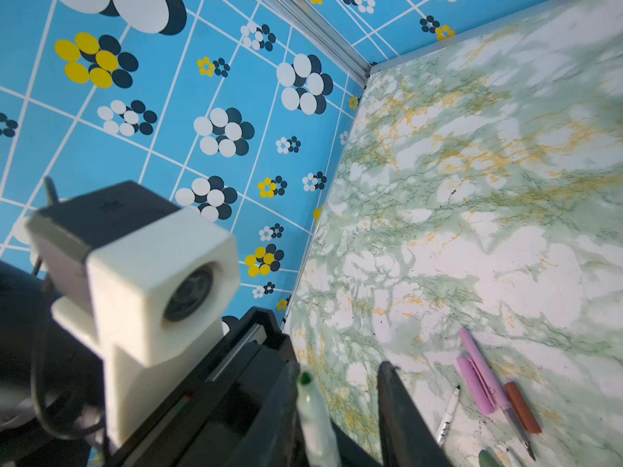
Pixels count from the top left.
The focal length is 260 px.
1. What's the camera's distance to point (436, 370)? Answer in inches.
13.0
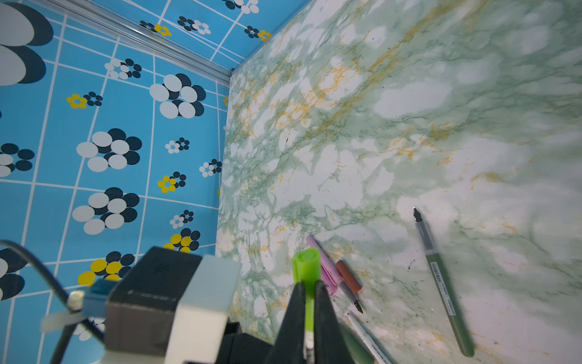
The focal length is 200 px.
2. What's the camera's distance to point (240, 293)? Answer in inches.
18.5
